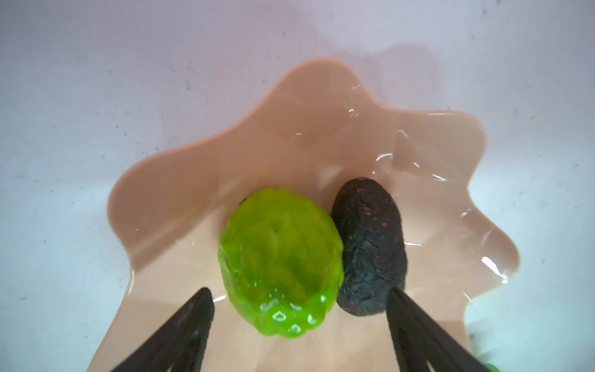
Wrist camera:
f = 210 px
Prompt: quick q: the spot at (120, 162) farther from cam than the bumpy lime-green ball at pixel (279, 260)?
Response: yes

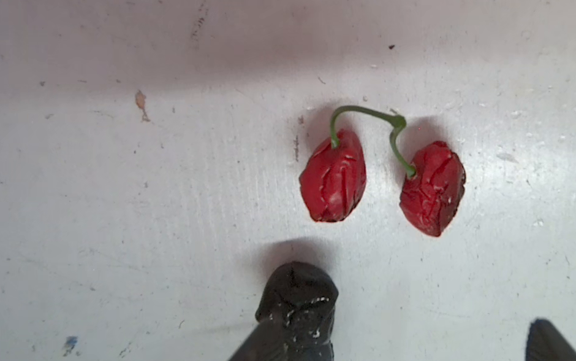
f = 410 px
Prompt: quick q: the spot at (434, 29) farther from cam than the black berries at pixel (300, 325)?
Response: no

